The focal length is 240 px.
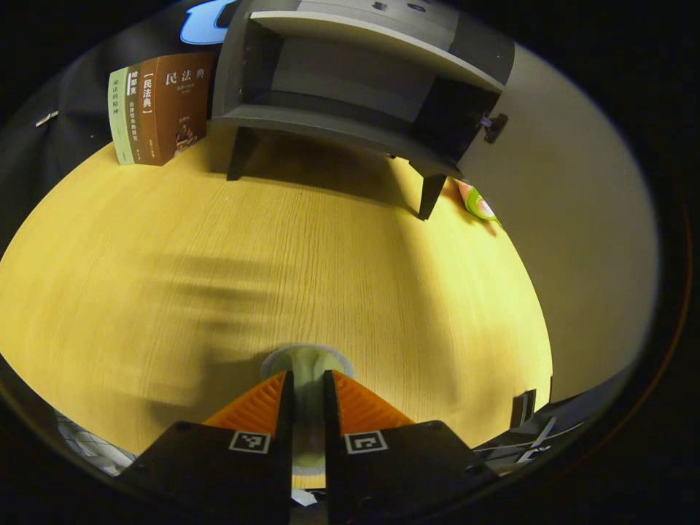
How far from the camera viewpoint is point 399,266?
30.3 cm

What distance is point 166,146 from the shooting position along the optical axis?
0.883ft

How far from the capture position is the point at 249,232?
10.13 inches

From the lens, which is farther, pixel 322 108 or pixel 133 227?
pixel 322 108

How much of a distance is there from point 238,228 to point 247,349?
0.534 feet

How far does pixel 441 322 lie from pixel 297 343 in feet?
0.59

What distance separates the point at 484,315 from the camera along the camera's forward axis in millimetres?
308

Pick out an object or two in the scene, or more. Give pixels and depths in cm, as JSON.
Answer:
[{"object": "grey cabinet", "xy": [346, 123], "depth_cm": 27.7}, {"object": "wooden table", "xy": [192, 248], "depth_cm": 21.7}]

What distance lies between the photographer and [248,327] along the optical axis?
0.631 feet

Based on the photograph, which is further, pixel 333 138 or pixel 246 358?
pixel 333 138

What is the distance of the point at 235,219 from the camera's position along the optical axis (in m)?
0.26

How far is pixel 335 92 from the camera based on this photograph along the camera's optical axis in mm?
391

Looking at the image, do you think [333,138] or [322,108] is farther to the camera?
[322,108]

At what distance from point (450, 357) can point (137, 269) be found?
1.254 feet

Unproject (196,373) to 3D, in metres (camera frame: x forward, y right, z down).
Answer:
(0.147, -0.127, 0.111)

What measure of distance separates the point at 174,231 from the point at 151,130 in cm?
23.9

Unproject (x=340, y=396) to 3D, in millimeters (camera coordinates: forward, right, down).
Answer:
(104, -2, 80)

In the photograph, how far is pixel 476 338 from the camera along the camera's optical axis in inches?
10.87
